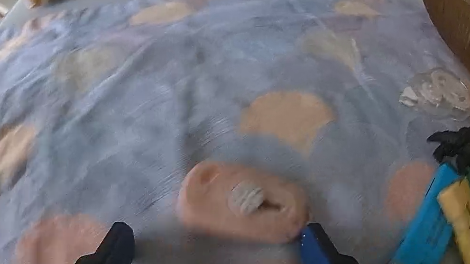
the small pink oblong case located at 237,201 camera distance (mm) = 124
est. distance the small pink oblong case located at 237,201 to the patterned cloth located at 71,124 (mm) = 107
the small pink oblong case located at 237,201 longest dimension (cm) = 5.7
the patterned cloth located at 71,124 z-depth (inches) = 6.2
